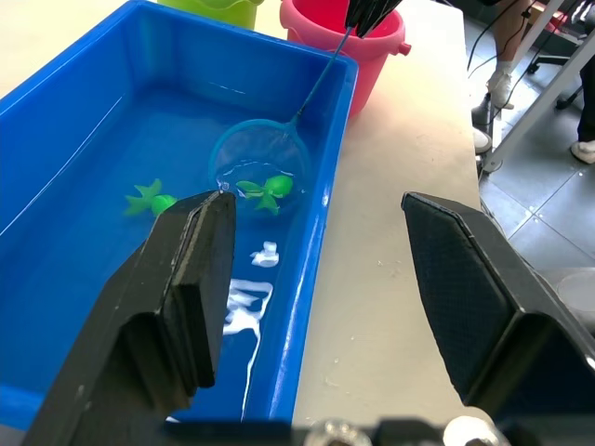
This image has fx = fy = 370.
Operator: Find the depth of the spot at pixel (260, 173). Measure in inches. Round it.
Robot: 11 inches
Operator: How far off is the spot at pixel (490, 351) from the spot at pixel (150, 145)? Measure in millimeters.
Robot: 270 millimeters
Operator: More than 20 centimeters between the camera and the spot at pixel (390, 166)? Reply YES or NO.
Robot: YES
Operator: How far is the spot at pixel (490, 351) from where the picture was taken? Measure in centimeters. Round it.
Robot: 6 centimeters
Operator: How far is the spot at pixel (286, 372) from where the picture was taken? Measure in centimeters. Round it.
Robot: 14 centimeters
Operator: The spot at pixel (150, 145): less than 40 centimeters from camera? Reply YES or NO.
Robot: YES
